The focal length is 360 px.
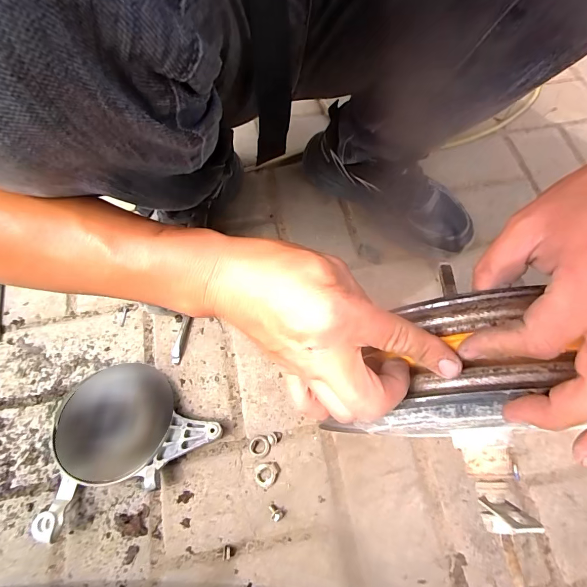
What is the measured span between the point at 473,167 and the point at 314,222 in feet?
0.917

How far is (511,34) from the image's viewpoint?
23.8 cm

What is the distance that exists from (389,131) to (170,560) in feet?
1.653

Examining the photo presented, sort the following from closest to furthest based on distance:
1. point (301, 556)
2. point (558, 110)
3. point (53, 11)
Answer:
point (53, 11), point (301, 556), point (558, 110)

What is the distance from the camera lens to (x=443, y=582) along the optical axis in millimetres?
364

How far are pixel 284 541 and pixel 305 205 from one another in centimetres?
43.3

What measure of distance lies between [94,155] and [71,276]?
0.086 metres

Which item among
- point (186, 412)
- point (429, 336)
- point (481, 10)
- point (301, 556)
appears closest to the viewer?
point (429, 336)

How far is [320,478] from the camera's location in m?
0.402

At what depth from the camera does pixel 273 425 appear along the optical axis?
1.397ft

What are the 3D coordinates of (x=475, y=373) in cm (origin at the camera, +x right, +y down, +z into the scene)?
(10.2, 4.5, 20.2)

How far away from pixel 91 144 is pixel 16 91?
3.9 cm

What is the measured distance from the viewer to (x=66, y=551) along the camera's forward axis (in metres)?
0.376

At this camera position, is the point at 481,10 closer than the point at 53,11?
No

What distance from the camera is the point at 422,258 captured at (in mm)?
507

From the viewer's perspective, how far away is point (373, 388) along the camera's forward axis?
0.629 ft

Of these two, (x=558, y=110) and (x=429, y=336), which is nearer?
(x=429, y=336)

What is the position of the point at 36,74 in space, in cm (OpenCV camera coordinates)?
(-7.9, -6.7, 11.1)

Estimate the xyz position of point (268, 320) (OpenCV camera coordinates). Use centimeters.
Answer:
(-1.4, 1.5, 20.4)

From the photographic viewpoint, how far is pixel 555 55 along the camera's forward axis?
0.251 meters

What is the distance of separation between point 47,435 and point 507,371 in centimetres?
47.9

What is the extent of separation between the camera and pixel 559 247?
0.174m

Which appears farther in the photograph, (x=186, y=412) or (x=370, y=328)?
(x=186, y=412)
